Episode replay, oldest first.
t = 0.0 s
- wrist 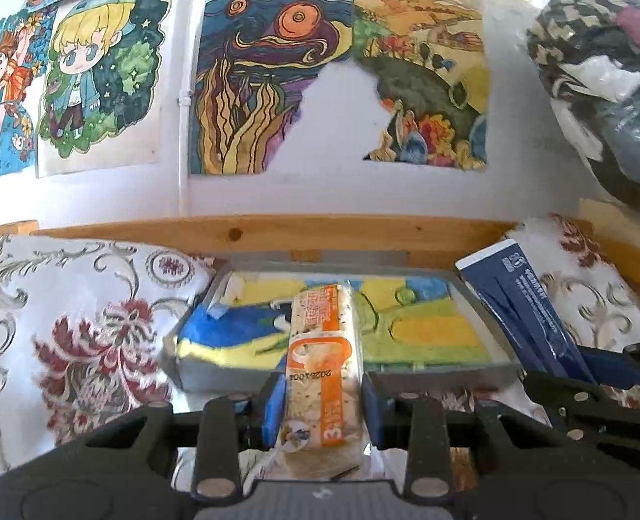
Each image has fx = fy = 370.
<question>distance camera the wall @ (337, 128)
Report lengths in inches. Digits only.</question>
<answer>23.3</answer>
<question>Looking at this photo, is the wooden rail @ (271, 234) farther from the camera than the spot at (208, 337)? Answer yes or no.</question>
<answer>yes</answer>
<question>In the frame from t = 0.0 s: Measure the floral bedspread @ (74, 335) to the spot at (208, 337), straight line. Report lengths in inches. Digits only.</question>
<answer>6.1</answer>
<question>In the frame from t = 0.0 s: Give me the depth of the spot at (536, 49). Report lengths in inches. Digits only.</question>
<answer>16.9</answer>
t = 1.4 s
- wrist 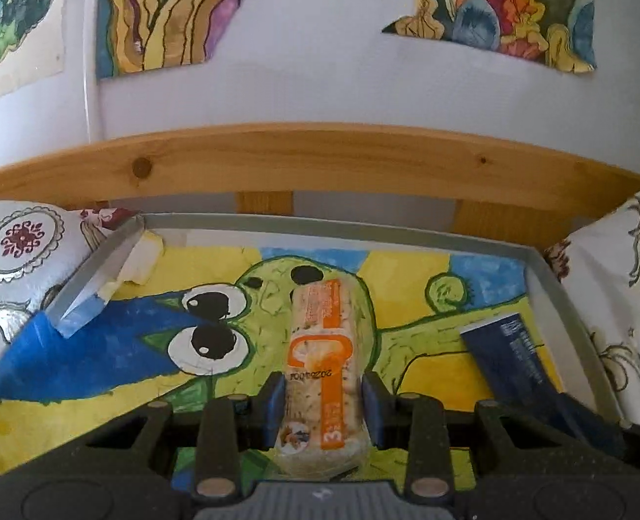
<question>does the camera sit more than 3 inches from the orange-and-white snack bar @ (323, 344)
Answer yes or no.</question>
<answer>yes</answer>
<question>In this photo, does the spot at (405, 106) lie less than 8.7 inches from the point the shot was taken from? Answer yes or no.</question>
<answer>no</answer>
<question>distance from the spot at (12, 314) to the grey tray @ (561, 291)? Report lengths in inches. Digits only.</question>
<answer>15.5</answer>
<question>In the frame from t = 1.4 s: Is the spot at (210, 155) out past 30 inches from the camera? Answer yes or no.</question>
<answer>no</answer>
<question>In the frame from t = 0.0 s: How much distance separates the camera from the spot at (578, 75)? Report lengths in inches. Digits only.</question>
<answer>15.3</answer>
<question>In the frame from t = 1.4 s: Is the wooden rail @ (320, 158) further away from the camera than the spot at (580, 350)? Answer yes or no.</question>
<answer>yes</answer>
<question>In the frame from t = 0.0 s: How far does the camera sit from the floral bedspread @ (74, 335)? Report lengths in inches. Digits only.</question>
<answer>12.4</answer>
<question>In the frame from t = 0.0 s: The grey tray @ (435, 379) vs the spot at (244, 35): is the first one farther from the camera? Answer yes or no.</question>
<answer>no</answer>
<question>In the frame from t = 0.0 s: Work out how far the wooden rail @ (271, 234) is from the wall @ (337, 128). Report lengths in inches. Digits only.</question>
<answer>8.5</answer>
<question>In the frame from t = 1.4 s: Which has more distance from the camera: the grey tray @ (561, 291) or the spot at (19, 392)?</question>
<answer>grey tray @ (561, 291)</answer>
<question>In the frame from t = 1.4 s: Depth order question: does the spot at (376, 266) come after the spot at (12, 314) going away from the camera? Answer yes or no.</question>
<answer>yes</answer>
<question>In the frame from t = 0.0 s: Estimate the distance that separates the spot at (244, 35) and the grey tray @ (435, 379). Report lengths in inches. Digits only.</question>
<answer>23.4</answer>
